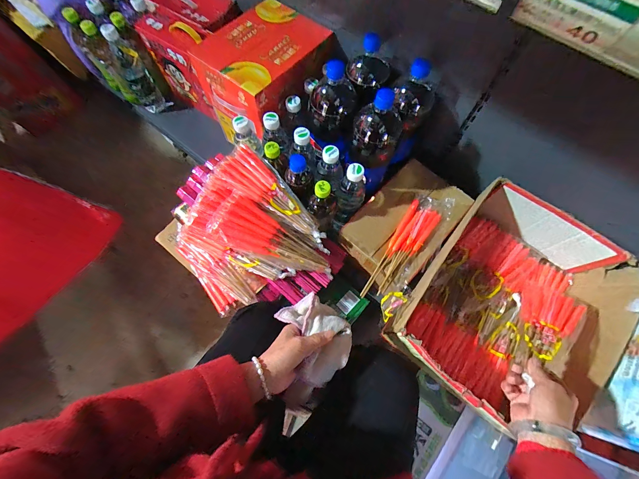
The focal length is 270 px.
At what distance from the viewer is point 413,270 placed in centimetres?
55.7

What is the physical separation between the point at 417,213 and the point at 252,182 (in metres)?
0.352

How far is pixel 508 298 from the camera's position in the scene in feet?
2.057

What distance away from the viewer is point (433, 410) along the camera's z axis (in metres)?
0.588

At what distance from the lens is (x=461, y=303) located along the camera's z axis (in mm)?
622

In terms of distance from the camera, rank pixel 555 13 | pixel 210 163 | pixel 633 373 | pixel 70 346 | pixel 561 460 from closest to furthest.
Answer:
pixel 555 13 → pixel 561 460 → pixel 633 373 → pixel 210 163 → pixel 70 346

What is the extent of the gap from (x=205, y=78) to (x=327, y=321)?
24.21 inches

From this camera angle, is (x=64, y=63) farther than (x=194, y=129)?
No

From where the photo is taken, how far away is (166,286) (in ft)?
3.127

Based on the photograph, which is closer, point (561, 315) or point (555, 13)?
point (555, 13)

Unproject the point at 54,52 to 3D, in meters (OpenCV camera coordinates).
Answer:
(-0.802, -0.566, 0.825)

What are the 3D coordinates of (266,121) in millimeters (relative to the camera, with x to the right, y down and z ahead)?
(-113, -252, 582)

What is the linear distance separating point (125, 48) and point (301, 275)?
84.9cm

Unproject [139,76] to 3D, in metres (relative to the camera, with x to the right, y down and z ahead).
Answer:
(-0.550, -0.498, 0.834)

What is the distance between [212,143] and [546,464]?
1.359 meters

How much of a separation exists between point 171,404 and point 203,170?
49.7 centimetres

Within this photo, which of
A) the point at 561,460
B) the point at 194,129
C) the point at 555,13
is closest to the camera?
the point at 555,13

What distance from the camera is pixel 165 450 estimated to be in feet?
0.915

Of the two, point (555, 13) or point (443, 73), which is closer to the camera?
point (555, 13)

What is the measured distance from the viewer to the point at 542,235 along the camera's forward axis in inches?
24.75

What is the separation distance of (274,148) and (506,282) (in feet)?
1.998

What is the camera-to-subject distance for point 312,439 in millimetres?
414

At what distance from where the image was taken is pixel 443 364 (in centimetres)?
57.4
